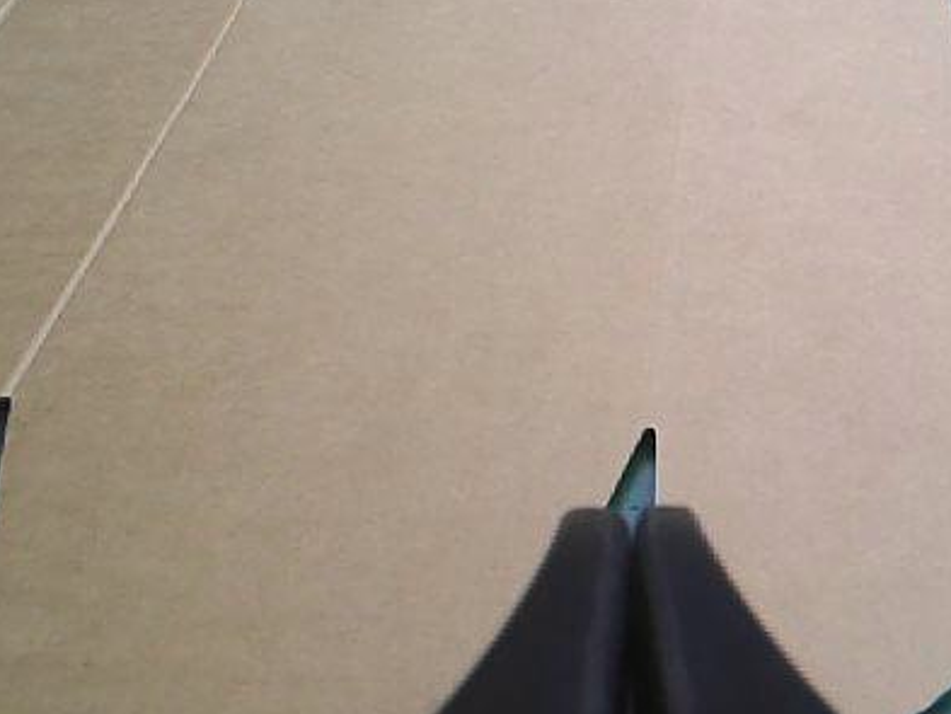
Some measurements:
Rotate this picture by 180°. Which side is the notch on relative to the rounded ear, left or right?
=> right
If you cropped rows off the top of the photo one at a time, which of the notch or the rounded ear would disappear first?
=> the rounded ear
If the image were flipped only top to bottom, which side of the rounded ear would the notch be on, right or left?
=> left
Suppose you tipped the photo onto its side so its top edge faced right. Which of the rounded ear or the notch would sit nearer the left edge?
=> the notch
